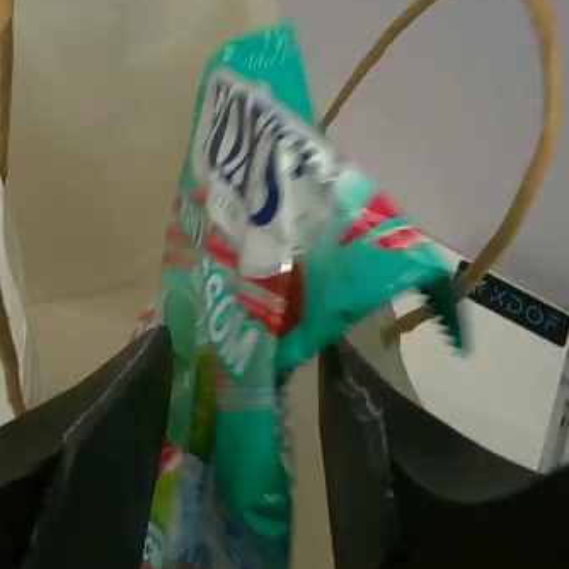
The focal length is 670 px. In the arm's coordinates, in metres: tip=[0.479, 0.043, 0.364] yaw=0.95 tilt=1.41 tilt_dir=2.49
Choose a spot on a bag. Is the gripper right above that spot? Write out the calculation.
Bag: pixel (94, 92)
Where the gripper would land: (243, 346)
Error right in the picture ≈ -0.057 m
Error up in the picture ≈ 0.157 m
Picture right, in the arm's axes = (cos(yaw), sin(yaw)) = (cos(0.95), sin(0.95)) = (0.582, 0.813)
Picture up, in the arm's axes = (-sin(yaw), cos(yaw)) = (-0.813, 0.582)
Move = error right × picture right + error up × picture up = -0.057 × (0.582, 0.813) + 0.157 × (-0.813, 0.582) = (-0.161, 0.045) m
New position = tip + move = (0.479, 0.043) + (-0.161, 0.045) = (0.318, 0.088) m
Distance to move = √((-0.161)² + 0.045²) = 0.167 m
Lined up (within 0.02 m)? 0.167 ≥ 0.02, so no
